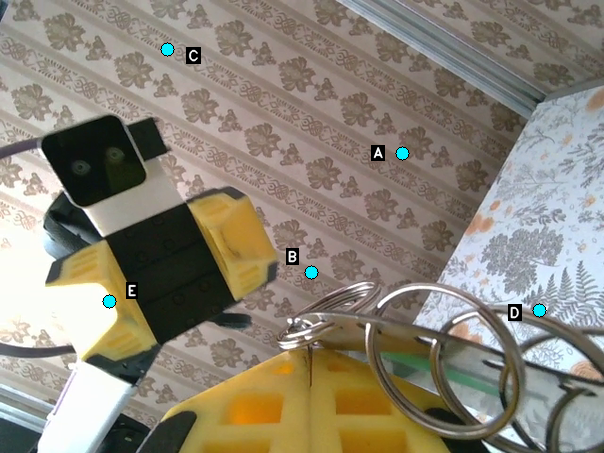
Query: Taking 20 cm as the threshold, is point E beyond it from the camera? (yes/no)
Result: no
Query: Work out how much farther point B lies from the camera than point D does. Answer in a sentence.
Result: That's about 30.7 cm.
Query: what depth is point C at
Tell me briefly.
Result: 68.4 cm.
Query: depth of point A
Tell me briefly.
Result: Close to 74.2 cm.
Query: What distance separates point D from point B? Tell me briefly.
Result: About 41.4 cm.
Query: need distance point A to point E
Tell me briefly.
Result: 68.9 cm or so.
